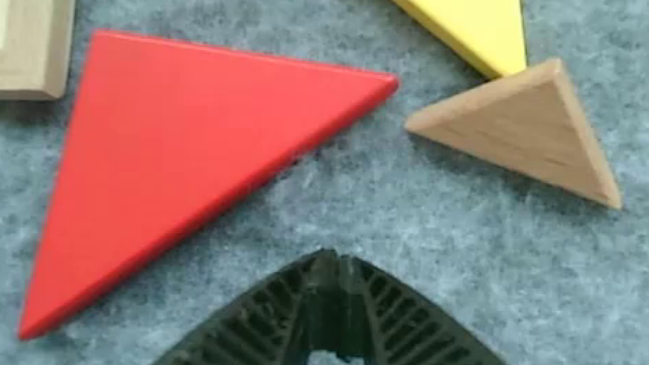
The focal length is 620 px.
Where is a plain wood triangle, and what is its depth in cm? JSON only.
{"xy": [523, 126], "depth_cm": 12.6}
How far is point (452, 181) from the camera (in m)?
0.136
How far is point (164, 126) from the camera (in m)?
0.132
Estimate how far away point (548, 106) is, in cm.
12.1
